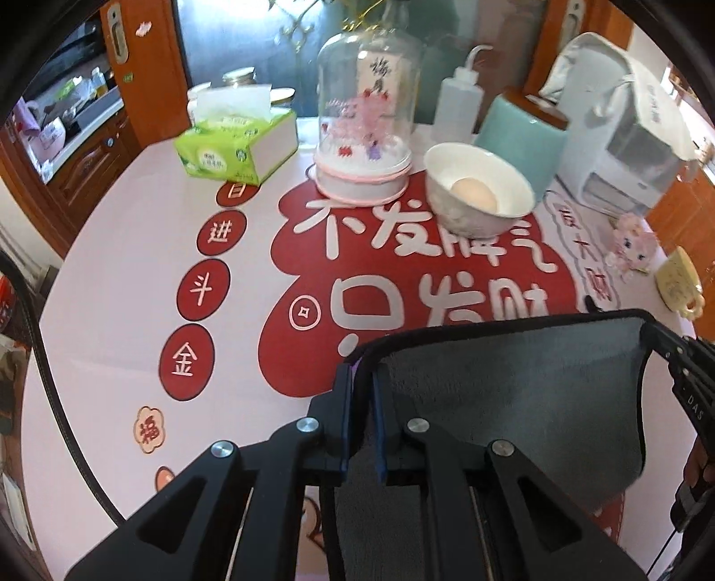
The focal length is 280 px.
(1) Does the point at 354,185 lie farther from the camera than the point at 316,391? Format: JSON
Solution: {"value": true}
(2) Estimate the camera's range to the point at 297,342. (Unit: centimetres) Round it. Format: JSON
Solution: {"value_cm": 20}
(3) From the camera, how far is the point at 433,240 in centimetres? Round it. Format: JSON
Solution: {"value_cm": 25}
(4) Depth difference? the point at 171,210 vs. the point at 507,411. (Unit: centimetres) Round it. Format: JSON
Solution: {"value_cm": 11}
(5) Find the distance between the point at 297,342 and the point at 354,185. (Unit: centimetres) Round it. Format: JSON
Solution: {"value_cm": 16}
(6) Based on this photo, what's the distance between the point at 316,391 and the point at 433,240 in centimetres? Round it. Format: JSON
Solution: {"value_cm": 17}
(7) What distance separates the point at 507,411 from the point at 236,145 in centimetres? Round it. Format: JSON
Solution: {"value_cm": 34}
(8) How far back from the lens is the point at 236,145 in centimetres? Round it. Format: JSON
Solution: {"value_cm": 23}
